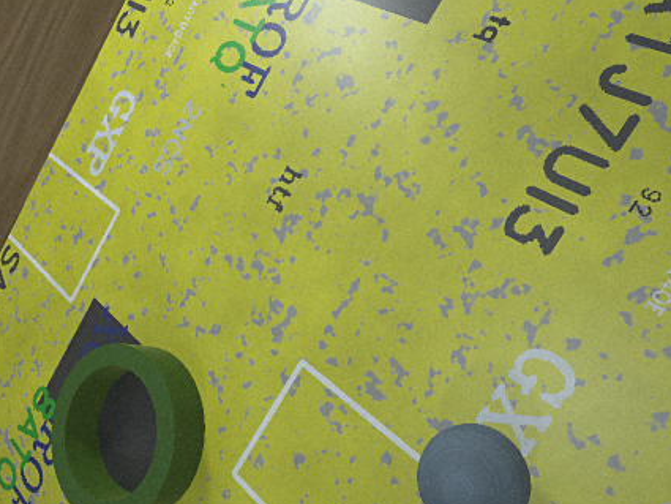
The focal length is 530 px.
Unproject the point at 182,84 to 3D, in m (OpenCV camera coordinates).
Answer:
(-0.101, -0.109, 0.360)

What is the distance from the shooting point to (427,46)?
0.921 ft

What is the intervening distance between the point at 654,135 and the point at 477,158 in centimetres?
7.0

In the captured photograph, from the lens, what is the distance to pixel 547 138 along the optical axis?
0.243 meters

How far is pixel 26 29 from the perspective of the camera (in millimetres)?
482

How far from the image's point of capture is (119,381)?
13.03 inches

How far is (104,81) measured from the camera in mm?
400

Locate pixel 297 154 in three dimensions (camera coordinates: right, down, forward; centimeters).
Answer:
(-2.1, -5.4, 30.4)

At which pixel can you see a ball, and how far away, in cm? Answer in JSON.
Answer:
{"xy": [472, 479], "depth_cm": 18.4}

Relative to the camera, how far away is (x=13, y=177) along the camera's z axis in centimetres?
52.9

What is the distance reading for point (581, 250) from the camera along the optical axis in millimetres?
225

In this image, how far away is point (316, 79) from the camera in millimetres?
309
